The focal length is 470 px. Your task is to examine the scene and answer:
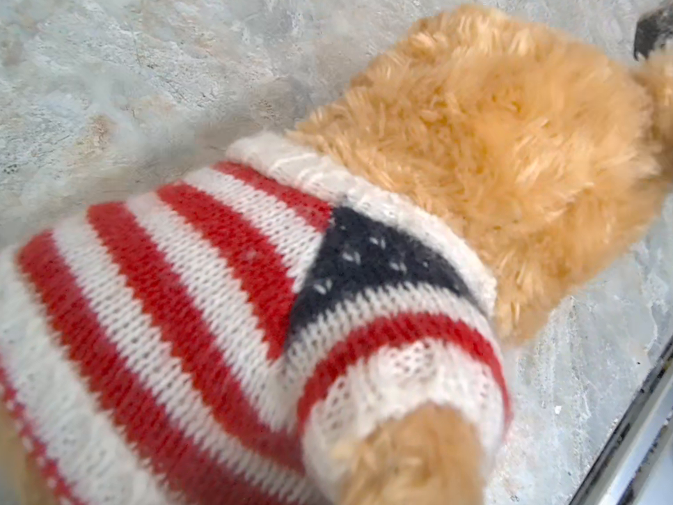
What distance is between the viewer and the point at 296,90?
12.27 inches

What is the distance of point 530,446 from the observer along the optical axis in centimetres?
26.5

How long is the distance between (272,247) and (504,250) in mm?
60

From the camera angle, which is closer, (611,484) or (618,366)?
(611,484)

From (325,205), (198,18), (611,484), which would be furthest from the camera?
(198,18)

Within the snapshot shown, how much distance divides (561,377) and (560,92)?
21.5 cm

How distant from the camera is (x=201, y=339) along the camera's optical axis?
103 mm

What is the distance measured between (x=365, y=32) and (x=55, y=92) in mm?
193

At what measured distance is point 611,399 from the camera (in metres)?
0.282

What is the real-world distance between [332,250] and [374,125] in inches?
1.63

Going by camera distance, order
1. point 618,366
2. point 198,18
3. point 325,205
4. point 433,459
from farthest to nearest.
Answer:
point 198,18 → point 618,366 → point 325,205 → point 433,459

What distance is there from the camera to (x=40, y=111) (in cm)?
28.1

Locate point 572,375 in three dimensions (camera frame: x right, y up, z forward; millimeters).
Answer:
(152, -74, 282)

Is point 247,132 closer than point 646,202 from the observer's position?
No

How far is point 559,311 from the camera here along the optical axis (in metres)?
0.294

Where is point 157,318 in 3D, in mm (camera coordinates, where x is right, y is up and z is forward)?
(-36, -12, 107)

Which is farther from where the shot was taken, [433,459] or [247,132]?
[247,132]

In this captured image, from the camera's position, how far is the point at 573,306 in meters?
0.296

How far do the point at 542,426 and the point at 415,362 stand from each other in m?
0.231

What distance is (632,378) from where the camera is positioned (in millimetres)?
288

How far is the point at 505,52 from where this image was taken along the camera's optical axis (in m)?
0.126

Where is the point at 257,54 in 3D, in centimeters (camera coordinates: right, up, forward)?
(-5.0, 12.2, 31.5)
